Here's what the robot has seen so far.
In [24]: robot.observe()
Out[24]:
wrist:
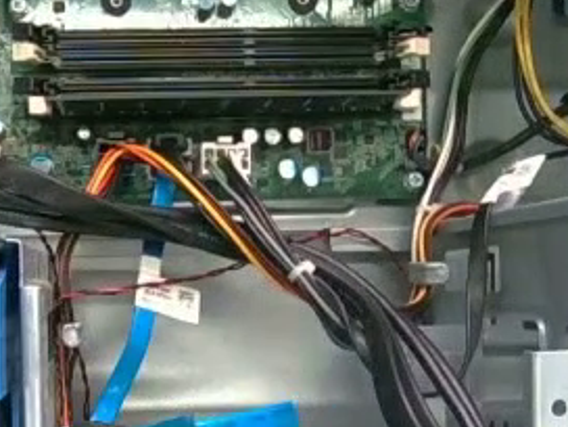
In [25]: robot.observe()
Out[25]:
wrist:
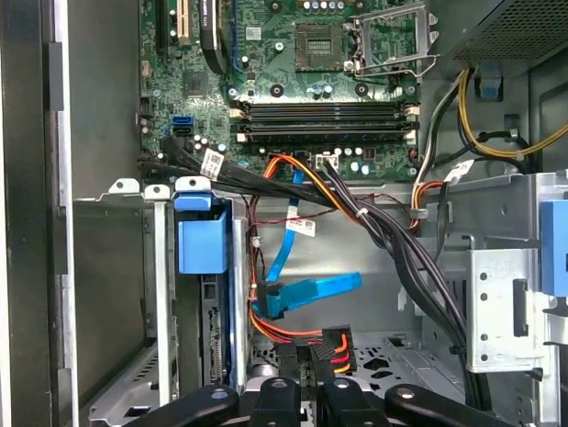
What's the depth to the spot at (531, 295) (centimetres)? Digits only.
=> 17.9
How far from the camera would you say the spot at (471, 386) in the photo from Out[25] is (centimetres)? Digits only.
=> 19.8
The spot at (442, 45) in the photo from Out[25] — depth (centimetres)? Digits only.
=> 29.1
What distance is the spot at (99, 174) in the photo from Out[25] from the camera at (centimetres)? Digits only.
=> 23.3
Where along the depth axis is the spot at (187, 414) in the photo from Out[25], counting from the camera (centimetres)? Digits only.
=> 9.6
